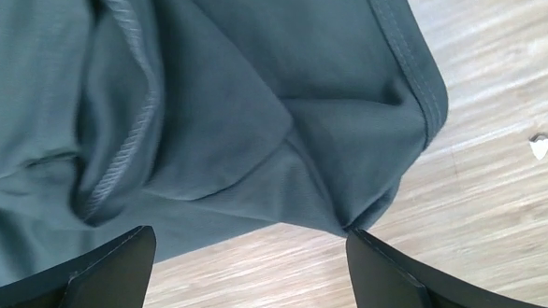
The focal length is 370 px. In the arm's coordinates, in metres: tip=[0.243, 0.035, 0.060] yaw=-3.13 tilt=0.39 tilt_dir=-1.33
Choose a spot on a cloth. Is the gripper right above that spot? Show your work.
Cloth: at (207, 105)
Spot straight below the gripper: (254, 198)
Error right in the picture ≈ -0.023 m
Error up in the picture ≈ 0.042 m
Picture right, in the arm's axes = (cos(yaw), sin(yaw)) = (cos(-3.13), sin(-3.13)) = (-1.000, -0.012)
Picture up, in the arm's axes = (-sin(yaw), cos(yaw)) = (0.012, -1.000)
Move = error right × picture right + error up × picture up = -0.023 × (-1.000, -0.012) + 0.042 × (0.012, -1.000) = (0.024, -0.042) m
Target = tip + move = (0.243, 0.035) + (0.024, -0.042) = (0.267, -0.007) m
Length of the move = √(0.024² + (-0.042)²) = 0.048 m
Lined up (within 0.02 m)? 0.048 ≥ 0.02, so no
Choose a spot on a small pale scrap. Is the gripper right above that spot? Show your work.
Small pale scrap: at (537, 147)
Spot straight below the gripper: (254, 198)
Error right in the picture ≈ 0.134 m
Error up in the picture ≈ 0.023 m
Picture right, in the arm's axes = (cos(yaw), sin(yaw)) = (cos(-3.13), sin(-3.13)) = (-1.000, -0.012)
Picture up, in the arm's axes = (-sin(yaw), cos(yaw)) = (0.012, -1.000)
Move = error right × picture right + error up × picture up = 0.134 × (-1.000, -0.012) + 0.023 × (0.012, -1.000) = (-0.134, -0.025) m
Target = tip + move = (0.243, 0.035) + (-0.134, -0.025) = (0.109, 0.010) m
Length of the move = √((-0.134)² + (-0.025)²) = 0.136 m
Lined up (within 0.02 m)? 0.136 ≥ 0.02, so no
